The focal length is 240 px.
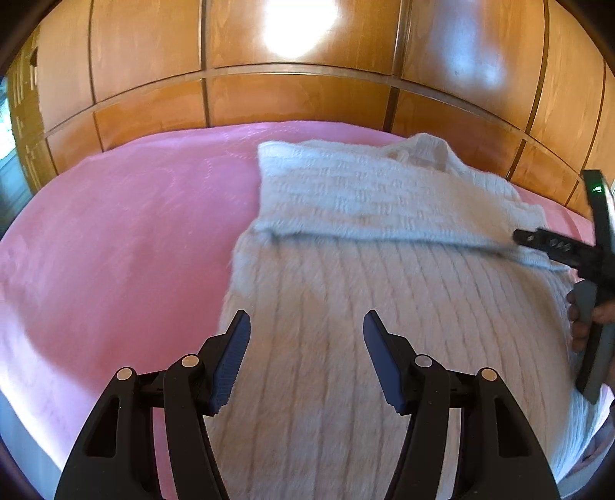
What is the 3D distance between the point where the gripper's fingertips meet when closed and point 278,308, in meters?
0.032

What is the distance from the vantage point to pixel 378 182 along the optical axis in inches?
9.39

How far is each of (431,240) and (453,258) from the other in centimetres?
3.0

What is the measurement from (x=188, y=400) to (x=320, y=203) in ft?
0.654

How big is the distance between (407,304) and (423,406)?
4.61 inches

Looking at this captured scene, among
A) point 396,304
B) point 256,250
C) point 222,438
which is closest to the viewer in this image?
point 222,438

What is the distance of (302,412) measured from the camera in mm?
110

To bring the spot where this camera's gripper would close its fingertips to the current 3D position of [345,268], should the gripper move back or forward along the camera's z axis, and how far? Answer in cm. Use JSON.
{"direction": "forward", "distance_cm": 5.4}

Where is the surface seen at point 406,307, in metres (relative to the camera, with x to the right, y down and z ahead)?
(0.071, 0.037, 0.161)

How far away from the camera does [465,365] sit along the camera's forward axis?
12.6 cm

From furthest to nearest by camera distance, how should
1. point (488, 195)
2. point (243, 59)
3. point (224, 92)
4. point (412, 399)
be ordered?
1. point (224, 92)
2. point (243, 59)
3. point (488, 195)
4. point (412, 399)

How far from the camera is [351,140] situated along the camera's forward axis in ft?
1.261

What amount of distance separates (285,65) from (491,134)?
1.613ft

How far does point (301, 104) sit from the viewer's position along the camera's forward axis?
16.49 inches

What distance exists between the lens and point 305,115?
437 mm

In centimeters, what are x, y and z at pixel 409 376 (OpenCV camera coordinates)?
(3.5, 4.1, 6.9)

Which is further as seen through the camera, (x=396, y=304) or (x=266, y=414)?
(x=396, y=304)

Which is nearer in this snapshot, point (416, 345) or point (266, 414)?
point (266, 414)

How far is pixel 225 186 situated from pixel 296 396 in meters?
0.234

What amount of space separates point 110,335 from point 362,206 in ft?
0.812

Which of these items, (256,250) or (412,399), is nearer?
(412,399)

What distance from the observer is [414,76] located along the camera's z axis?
1.131 ft

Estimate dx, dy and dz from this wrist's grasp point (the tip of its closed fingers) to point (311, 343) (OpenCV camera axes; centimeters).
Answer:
(0.3, 1.8, 1.0)

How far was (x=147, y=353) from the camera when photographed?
0.416 feet

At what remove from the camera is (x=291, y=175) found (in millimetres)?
251

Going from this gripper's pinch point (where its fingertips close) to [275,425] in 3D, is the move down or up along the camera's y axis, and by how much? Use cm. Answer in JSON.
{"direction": "down", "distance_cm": 5.4}

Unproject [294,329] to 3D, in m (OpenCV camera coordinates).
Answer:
(-0.009, 0.046, 0.146)
